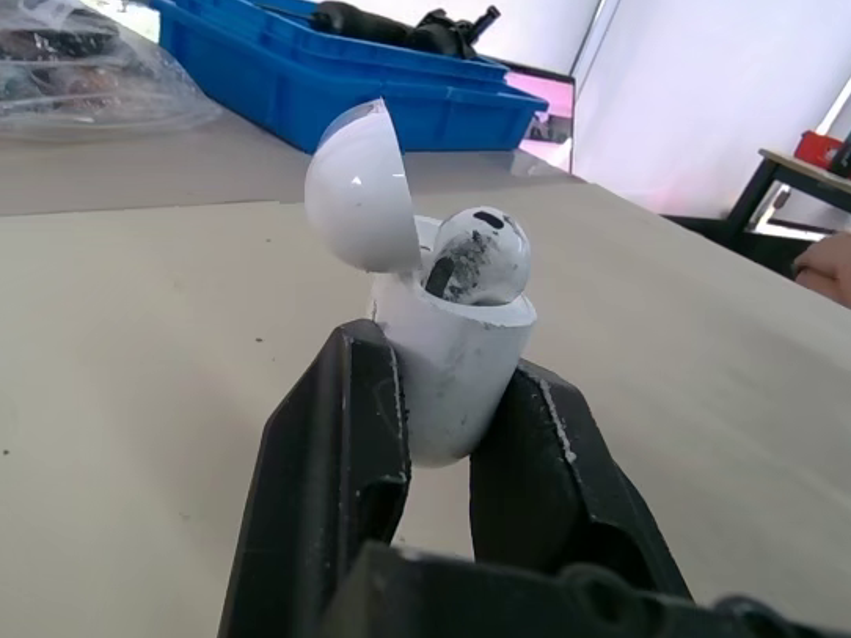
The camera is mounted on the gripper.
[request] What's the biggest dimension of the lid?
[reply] 0.8 inches
